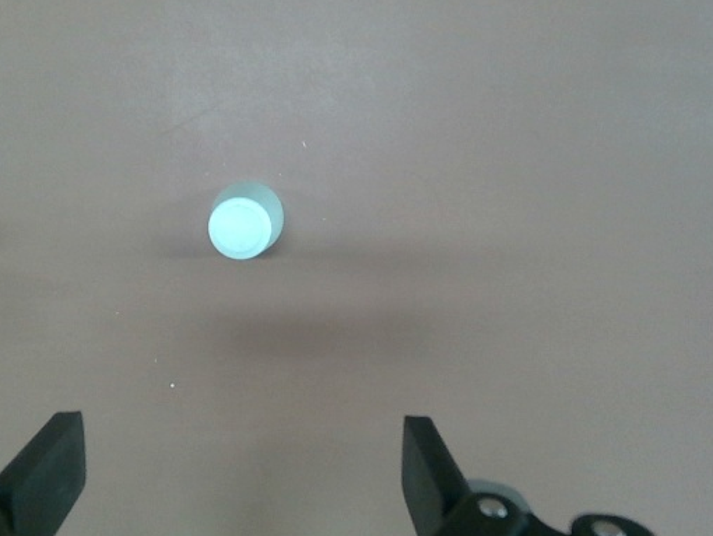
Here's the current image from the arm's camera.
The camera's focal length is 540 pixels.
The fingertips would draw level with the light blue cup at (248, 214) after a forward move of 0.323 meters.
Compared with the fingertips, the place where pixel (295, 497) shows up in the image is lower.
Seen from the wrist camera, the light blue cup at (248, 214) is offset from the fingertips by 0.018 meters to the left.
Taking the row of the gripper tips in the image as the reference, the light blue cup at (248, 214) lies above it.
